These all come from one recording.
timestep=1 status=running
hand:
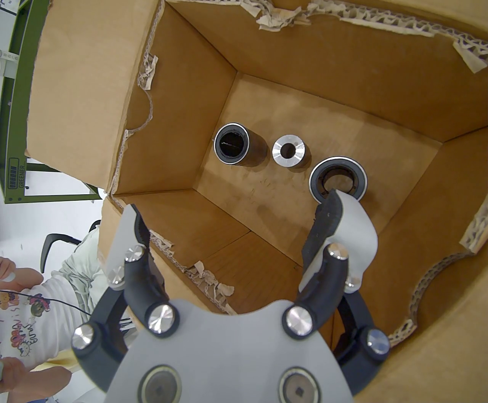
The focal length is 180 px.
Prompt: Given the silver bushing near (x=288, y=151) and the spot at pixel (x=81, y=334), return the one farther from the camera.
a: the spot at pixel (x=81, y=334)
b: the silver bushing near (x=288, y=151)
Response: b: the silver bushing near (x=288, y=151)

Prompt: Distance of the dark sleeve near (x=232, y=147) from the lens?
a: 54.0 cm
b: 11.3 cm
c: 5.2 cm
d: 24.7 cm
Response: d: 24.7 cm

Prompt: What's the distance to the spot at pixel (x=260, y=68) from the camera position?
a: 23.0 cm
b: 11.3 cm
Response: a: 23.0 cm

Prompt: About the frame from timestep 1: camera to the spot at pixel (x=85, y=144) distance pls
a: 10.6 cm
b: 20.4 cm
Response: b: 20.4 cm

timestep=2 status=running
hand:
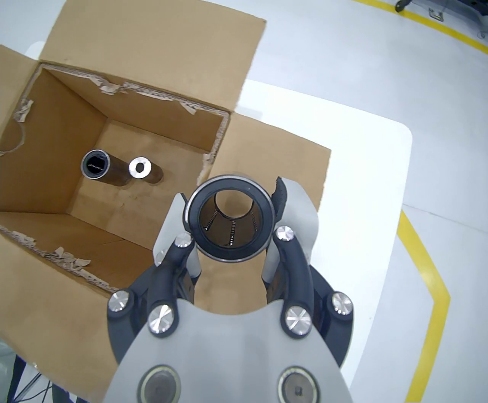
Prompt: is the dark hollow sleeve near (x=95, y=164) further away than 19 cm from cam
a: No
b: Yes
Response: b: Yes

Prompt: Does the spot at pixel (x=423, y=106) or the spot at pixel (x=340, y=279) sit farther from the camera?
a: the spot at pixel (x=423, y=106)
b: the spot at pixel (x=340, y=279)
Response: a: the spot at pixel (x=423, y=106)

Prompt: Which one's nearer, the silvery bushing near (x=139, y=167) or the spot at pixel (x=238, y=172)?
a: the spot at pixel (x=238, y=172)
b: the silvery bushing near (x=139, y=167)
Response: a: the spot at pixel (x=238, y=172)

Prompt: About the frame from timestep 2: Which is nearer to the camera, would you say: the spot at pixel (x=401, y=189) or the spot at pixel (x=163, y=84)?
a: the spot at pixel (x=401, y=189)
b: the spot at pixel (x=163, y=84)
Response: b: the spot at pixel (x=163, y=84)

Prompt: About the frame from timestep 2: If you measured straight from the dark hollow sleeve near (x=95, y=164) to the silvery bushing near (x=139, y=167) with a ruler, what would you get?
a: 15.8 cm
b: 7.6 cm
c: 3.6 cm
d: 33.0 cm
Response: b: 7.6 cm

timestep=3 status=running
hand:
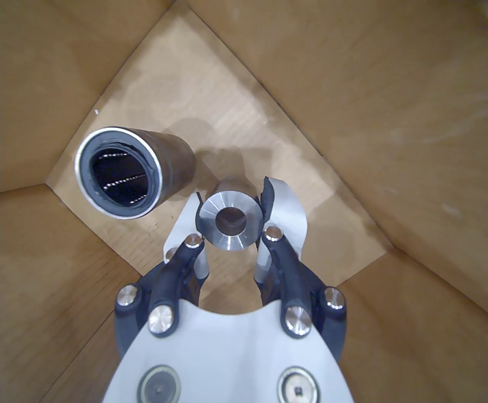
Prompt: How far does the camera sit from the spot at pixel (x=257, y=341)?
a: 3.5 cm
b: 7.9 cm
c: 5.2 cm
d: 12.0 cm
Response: c: 5.2 cm

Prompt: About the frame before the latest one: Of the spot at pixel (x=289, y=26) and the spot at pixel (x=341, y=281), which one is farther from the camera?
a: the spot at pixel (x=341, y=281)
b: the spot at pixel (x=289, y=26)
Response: b: the spot at pixel (x=289, y=26)

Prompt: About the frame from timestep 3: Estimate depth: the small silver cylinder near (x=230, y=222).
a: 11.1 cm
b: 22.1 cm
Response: a: 11.1 cm

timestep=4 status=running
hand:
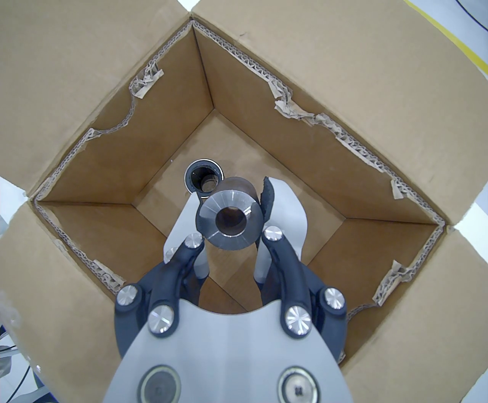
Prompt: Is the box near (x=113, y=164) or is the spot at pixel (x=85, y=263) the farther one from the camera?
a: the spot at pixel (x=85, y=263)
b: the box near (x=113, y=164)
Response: b: the box near (x=113, y=164)

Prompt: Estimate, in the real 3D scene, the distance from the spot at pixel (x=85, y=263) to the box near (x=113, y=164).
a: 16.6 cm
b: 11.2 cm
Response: b: 11.2 cm

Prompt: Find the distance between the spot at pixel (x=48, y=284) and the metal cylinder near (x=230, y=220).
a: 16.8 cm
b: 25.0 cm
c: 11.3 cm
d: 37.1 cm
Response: a: 16.8 cm

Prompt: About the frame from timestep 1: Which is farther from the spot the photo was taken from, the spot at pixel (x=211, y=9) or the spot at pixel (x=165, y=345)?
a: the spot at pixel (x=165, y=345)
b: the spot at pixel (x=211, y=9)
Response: b: the spot at pixel (x=211, y=9)

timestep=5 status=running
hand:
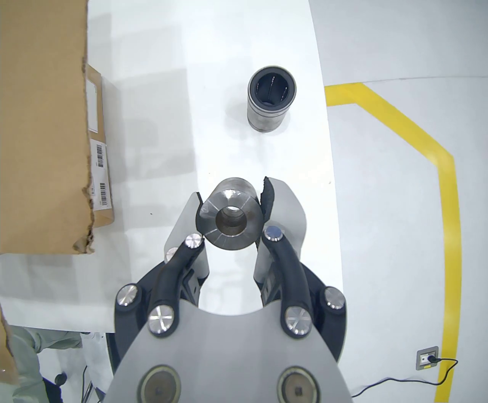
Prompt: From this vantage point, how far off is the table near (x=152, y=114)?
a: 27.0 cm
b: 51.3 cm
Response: a: 27.0 cm

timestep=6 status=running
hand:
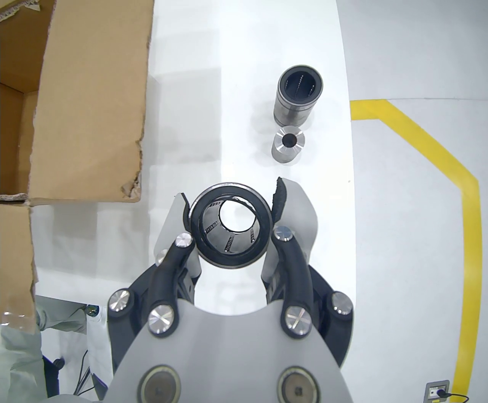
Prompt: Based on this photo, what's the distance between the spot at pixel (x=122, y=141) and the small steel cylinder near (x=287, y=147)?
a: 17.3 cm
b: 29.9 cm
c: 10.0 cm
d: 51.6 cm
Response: a: 17.3 cm

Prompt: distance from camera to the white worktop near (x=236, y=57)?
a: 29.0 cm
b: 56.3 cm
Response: a: 29.0 cm

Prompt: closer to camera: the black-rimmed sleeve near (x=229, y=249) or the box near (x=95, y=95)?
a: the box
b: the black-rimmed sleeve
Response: b: the black-rimmed sleeve

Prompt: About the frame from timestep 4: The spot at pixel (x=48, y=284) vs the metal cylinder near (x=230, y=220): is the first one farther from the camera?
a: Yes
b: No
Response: a: Yes

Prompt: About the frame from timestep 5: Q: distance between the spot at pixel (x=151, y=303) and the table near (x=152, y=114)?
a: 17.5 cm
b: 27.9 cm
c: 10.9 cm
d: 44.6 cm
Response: b: 27.9 cm

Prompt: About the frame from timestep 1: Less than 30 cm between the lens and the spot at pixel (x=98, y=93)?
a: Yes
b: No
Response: a: Yes

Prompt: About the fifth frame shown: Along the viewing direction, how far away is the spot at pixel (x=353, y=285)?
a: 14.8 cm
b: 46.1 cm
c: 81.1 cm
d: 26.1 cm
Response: c: 81.1 cm

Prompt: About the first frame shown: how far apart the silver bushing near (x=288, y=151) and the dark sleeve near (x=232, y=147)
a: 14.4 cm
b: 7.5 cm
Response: b: 7.5 cm

